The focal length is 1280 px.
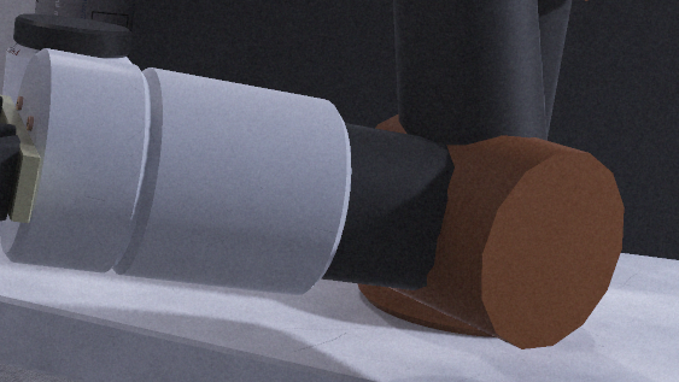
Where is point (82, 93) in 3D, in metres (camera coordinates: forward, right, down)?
(0.418, -0.083, -0.032)

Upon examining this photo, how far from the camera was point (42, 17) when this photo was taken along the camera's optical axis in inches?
28.46

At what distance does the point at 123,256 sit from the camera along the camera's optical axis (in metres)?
0.437

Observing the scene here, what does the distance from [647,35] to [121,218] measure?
1.534 feet

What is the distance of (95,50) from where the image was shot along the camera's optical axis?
69.8 centimetres

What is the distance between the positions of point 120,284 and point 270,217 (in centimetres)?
17.8

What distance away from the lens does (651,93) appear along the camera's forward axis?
0.800m

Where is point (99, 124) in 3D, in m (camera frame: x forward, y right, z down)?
(0.415, -0.077, -0.021)

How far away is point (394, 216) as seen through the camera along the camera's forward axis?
461 millimetres

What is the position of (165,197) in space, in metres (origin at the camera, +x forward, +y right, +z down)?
(0.422, -0.057, 0.002)

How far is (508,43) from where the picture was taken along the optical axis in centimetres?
49.5

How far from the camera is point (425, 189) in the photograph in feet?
1.528

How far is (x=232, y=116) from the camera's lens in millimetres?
437

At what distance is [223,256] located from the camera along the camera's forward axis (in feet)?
1.441
